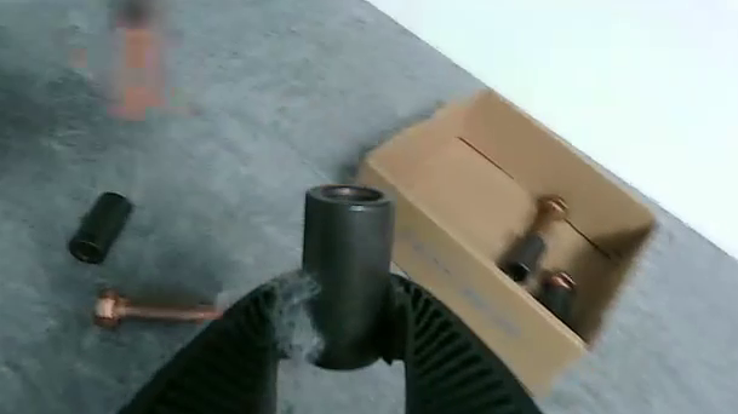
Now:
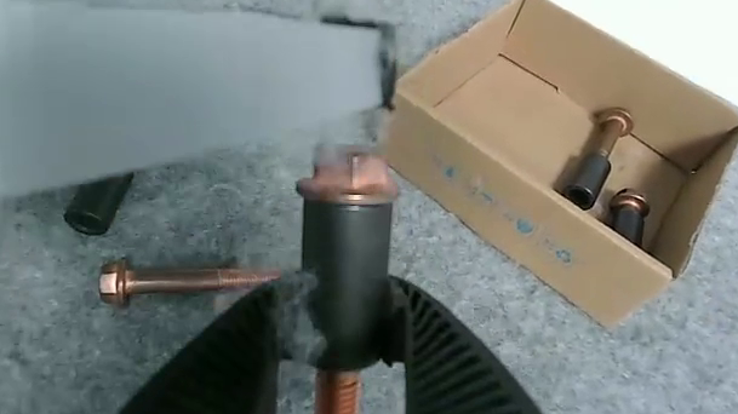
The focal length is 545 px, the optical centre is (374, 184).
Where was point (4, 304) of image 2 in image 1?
[4, 318]
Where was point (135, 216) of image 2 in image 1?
[127, 250]
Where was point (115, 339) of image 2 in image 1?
[102, 359]
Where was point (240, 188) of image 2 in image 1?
[220, 233]
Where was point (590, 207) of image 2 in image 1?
[526, 283]
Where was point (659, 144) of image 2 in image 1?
[589, 232]
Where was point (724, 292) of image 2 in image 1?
[633, 366]
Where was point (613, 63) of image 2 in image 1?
[554, 158]
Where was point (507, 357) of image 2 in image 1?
hidden
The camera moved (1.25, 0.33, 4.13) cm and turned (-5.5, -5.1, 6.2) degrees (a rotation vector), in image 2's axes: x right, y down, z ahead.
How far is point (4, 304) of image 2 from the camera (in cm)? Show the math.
Same point in image 1: (4, 318)
Lens distortion: small
With the camera's turn undone = (4, 318) rotated by (5.5, 5.1, -6.2) degrees = (90, 292)
Shift in x = 90 − 4 = 86 px
Pixels from centre = 90 − 374 = -284 px
Depth = (focal length × move right − pixels from centre × move ahead) ÷ shift = (545 × 1.25 − (-284) × 4.13) ÷ 86 = (681.25 − (-1172.92)) ÷ 86 = 1854.17 ÷ 86 = 21.6 cm
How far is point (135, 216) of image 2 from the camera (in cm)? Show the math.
Same point in image 1: (127, 250)
Lens distortion: small
With the camera's turn undone = (127, 250) rotated by (5.5, 5.1, -6.2) degrees = (191, 219)
Shift in x = 191 − 135 = 56 px
Pixels from centre = 191 − 374 = -183 px
Depth = (focal length × move right − pixels from centre × move ahead) ÷ shift = (545 × 1.25 − (-183) × 4.13) ÷ 56 = (681.25 − (-755.79)) ÷ 56 = 1437.04 ÷ 56 = 25.7 cm
